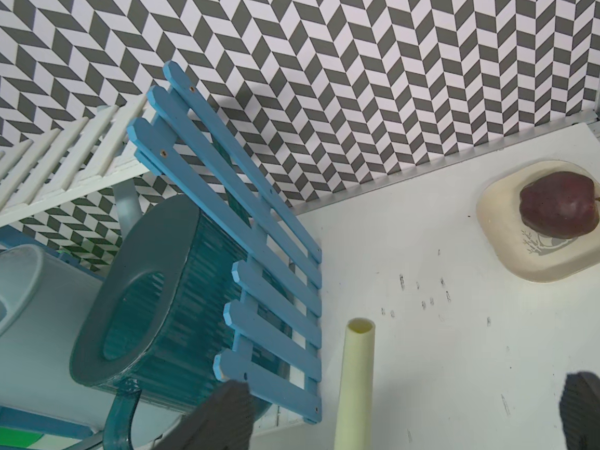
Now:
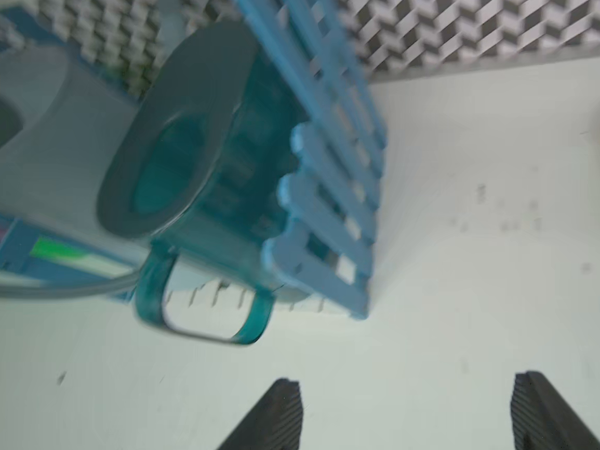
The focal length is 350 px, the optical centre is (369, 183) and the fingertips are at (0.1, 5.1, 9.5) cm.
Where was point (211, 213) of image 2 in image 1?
[169, 347]
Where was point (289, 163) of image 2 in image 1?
[233, 294]
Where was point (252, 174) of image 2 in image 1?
[202, 309]
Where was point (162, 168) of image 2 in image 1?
[125, 320]
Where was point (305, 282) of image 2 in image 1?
[257, 392]
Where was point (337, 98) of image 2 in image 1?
[268, 235]
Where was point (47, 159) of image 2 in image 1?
[24, 338]
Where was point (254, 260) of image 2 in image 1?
[210, 386]
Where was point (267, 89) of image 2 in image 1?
[210, 241]
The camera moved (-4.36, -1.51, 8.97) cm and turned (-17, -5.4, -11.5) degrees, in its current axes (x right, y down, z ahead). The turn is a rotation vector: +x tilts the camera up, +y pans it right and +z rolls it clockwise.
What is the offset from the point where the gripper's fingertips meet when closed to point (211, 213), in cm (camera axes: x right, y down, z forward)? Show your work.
Match in image 1: (169, 347)
Lens distortion: small, but non-square pixels can throw off triangulation
Depth by eye ≈ 21.2 cm
Right of the camera = (x - centre x) × depth / focal length = (211 - 369) × 21.2 / 350 = -9.6 cm
Down from the camera = (y - centre y) × depth / focal length = (213 - 183) × 21.2 / 350 = 1.8 cm
From the fingertips = (right, down, depth) - fingertips = (-9.6, 1.8, 21.2) - (0.1, 5.1, 9.5) = (-9.7, -3.3, 11.7) cm
Between the fingers? no
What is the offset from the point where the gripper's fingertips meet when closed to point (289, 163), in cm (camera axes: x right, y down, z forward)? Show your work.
Match in image 1: (233, 294)
Lens distortion: small
With the camera's turn undone = (233, 294) rotated by (17, 5.4, 11.5) degrees = (266, 162)
Disparity in x = 266 - 289 = -23 px
Pixels from centre = 266 - 369 = -103 px
Depth = (focal length × move right - pixels from centre × move ahead) / disparity = (350 × (-4.36) - (-103) × 8.97) / (-23) = (-1526 - (-923.91)) / (-23) = -602.09 / (-23) = 26.2 cm
Right of the camera = (x - centre x) × depth / focal length = (289 - 369) × 26.2 / 350 = -6.0 cm
Down from the camera = (y - centre y) × depth / focal length = (163 - 183) × 26.2 / 350 = -1.5 cm
From the fingertips = (right, down, depth) - fingertips = (-6.0, -1.5, 26.2) - (0.1, 5.1, 9.5) = (-6.1, -6.6, 16.7) cm
Between the fingers? no
